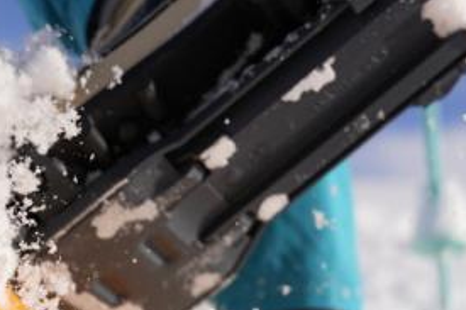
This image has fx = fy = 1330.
How long is the white snow chunk located at [122, 217] in actual size?
a. 37 mm
b. 26 mm

b

From the camera, how far is the black plastic part located at [275, 94]?
a. 288 mm
b. 530 mm

b

How far is the white snow chunk located at [122, 217] located from the black plastic part located at [275, 94]?
a. 79 mm
b. 160 mm
c. 326 mm
d. 39 mm

a

Give the depth of the white snow chunk located at [122, 217] relative to the camera.
a. 530 mm
b. 126 mm
c. 259 mm

a

